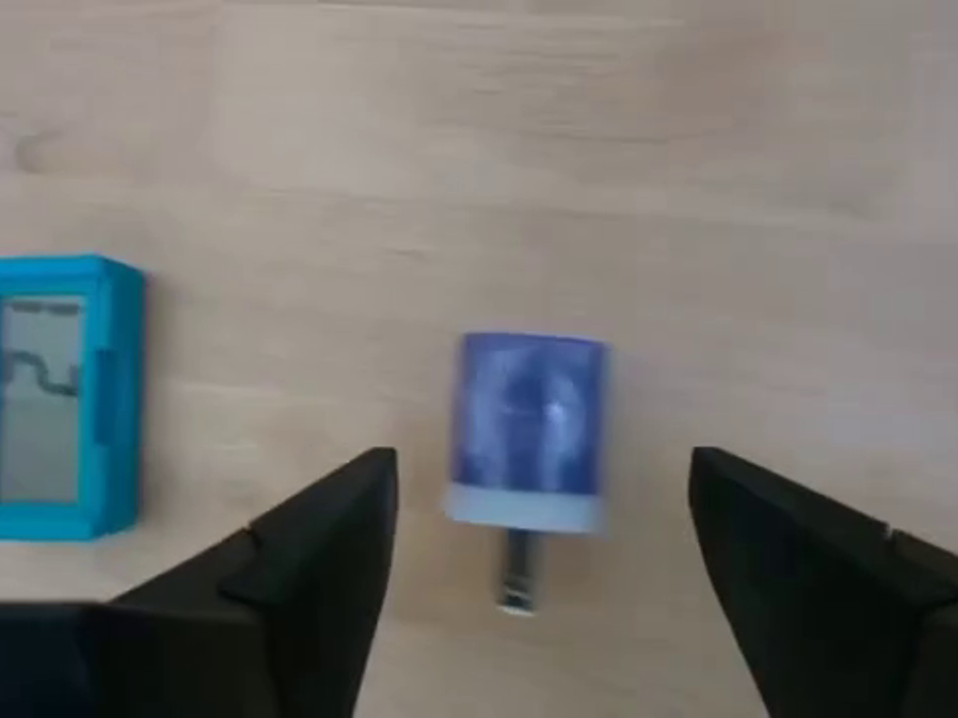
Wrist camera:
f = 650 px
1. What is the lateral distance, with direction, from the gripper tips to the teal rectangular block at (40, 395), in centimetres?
left: 11.1 centimetres
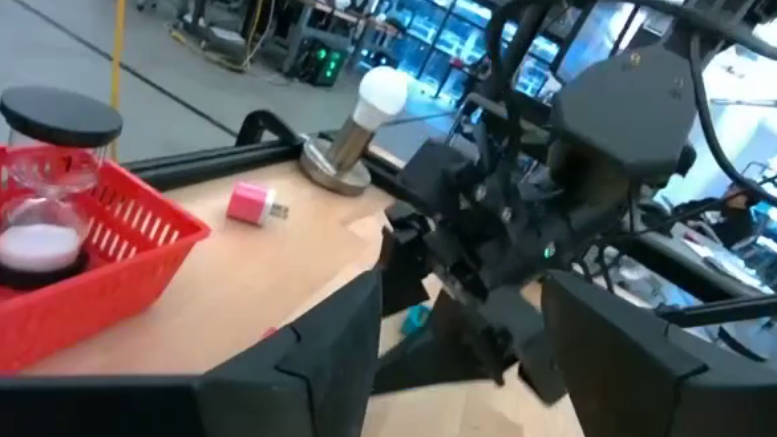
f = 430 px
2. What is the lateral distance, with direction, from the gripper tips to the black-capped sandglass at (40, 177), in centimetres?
left: 19.4 centimetres
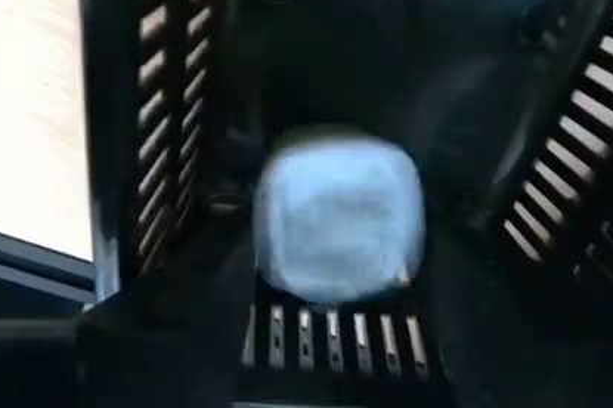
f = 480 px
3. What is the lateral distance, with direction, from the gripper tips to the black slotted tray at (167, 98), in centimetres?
left: 3.4 centimetres
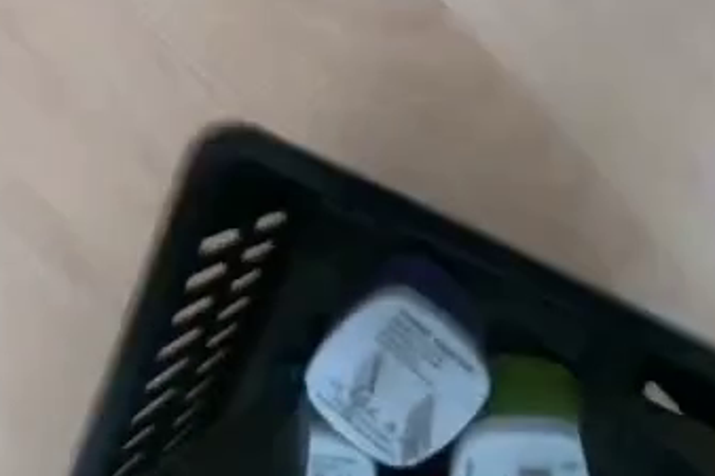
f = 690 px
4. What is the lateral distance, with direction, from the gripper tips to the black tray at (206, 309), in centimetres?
left: 4.2 centimetres
